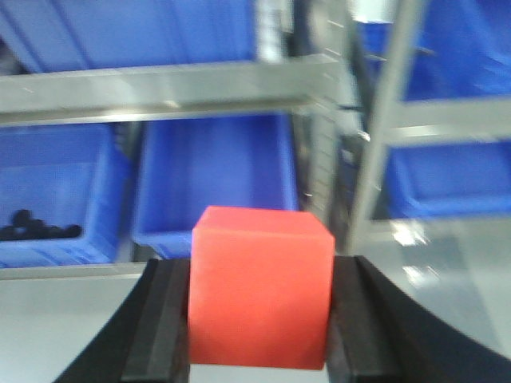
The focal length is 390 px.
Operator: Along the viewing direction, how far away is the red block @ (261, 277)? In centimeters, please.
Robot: 9.5 centimeters
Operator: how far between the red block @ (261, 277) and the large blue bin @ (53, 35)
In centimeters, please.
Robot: 54.5 centimeters
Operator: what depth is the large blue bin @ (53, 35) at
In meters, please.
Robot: 0.522 meters
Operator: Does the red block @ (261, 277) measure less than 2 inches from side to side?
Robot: Yes
